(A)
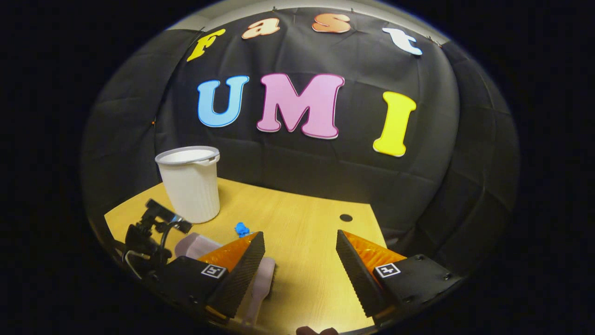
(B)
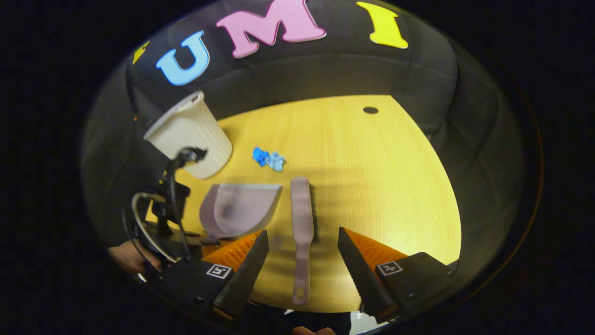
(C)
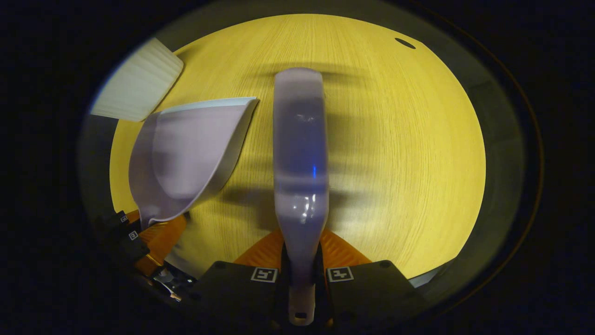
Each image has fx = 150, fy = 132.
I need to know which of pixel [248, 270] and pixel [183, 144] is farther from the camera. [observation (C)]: pixel [183, 144]
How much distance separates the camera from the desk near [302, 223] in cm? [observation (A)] 51.0
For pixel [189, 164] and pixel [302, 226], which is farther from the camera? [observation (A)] pixel [302, 226]
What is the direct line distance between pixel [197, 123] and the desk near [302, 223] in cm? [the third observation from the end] 79.9
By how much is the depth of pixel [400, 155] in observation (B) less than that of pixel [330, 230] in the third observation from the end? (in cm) 16.4
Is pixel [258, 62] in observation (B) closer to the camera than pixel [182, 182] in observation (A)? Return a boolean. False
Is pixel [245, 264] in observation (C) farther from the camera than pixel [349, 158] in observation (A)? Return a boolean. False
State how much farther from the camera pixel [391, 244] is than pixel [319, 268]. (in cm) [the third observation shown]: 6.5
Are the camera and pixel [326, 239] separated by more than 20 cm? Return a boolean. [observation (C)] False
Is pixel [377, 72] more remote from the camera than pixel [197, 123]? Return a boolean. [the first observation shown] False
